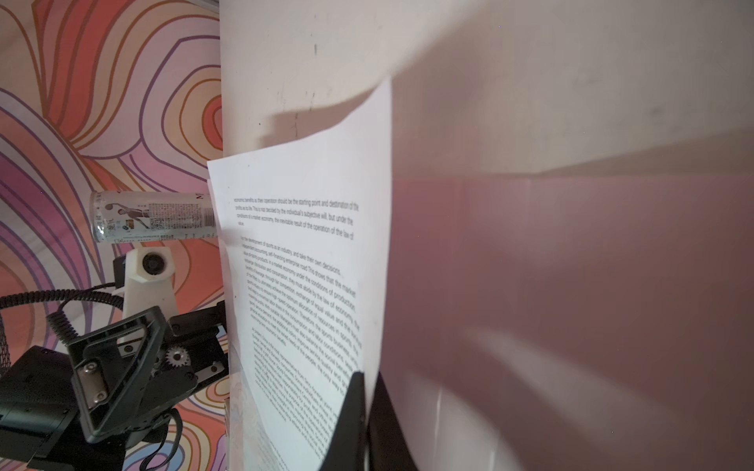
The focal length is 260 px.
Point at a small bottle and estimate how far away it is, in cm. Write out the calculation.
Pixel: (132, 216)
Endpoints: (152, 192), (154, 240)
Apparent span = √((154 − 152)² + (240 − 192)²) = 48 px
Actual span ≈ 5.4 cm
Depth = focal length × actual span ÷ apparent span = 260 × 5.4 ÷ 48 = 29.2 cm
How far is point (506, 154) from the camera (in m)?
0.072
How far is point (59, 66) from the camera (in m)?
0.360
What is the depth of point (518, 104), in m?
0.069
